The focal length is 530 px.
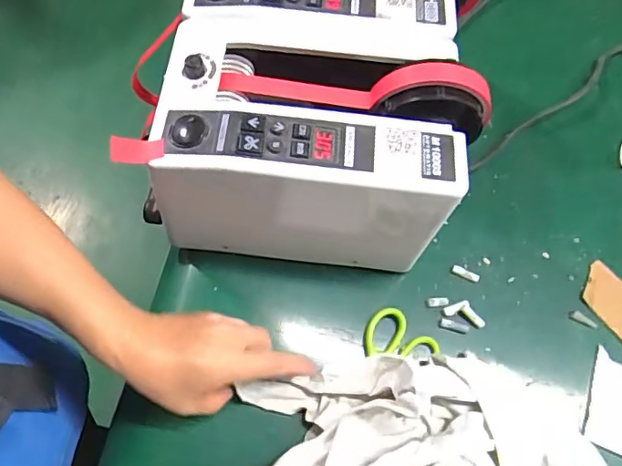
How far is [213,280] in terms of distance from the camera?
0.44 metres

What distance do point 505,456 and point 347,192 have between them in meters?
0.22

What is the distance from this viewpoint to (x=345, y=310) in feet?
1.49

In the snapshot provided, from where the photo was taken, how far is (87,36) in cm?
148.0

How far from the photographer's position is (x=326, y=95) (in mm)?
381

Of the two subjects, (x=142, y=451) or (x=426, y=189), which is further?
(x=142, y=451)

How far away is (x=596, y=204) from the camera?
1.664 ft

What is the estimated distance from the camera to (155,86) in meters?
0.58

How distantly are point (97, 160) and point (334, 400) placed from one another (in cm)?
140.5

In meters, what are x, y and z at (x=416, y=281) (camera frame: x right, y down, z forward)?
(0.089, 0.040, 0.466)

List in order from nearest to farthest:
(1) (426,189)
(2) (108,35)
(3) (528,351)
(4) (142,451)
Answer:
(1) (426,189)
(4) (142,451)
(3) (528,351)
(2) (108,35)

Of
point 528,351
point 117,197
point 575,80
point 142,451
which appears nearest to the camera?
point 142,451

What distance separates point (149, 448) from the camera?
394 millimetres

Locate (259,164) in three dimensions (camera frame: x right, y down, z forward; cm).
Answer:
(-3.3, -4.3, 32.6)

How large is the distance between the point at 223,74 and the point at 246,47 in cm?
2.5

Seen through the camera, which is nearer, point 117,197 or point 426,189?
point 426,189

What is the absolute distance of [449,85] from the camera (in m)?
0.35

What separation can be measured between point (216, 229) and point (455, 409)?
0.720ft

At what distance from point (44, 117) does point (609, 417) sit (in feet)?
5.21

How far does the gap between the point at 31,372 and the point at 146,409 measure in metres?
0.09

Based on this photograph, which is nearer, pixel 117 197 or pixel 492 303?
pixel 492 303

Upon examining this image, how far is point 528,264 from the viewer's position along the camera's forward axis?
0.48 meters

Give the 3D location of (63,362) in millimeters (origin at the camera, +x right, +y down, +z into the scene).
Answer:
(-206, 107, 432)
